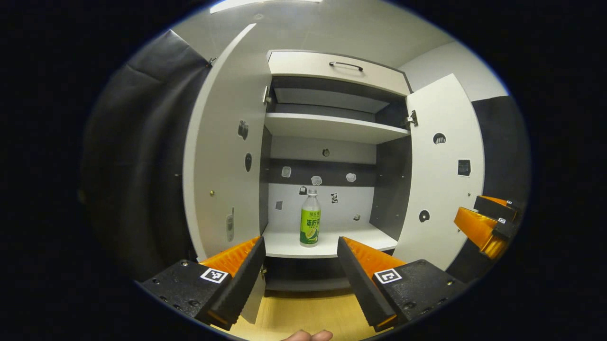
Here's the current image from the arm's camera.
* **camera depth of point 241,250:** 4.3 inches
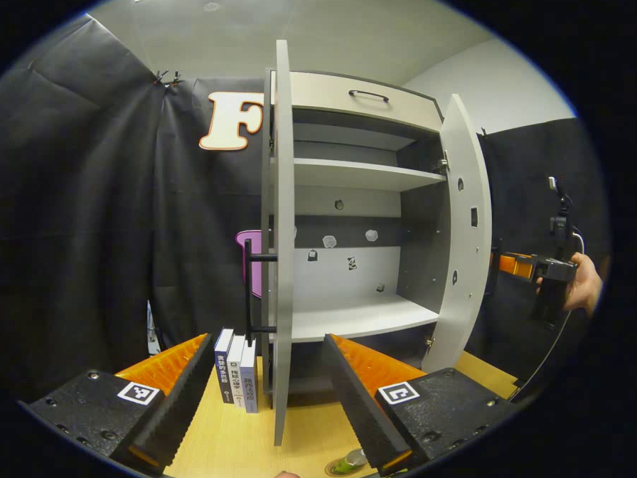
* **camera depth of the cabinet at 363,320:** 23.3 inches
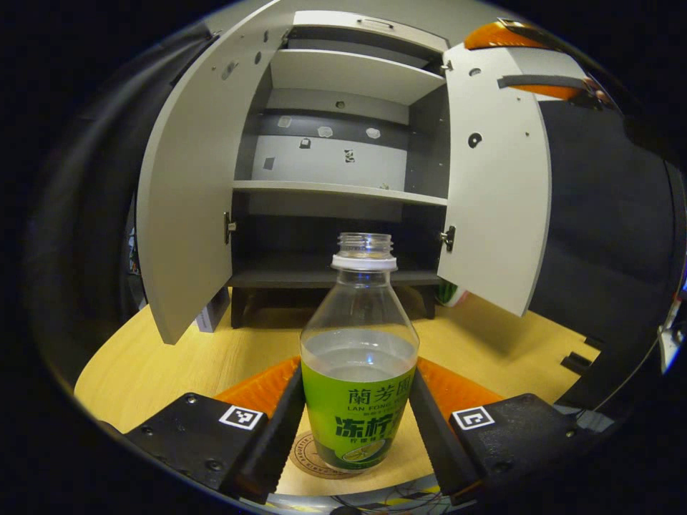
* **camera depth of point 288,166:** 24.1 inches
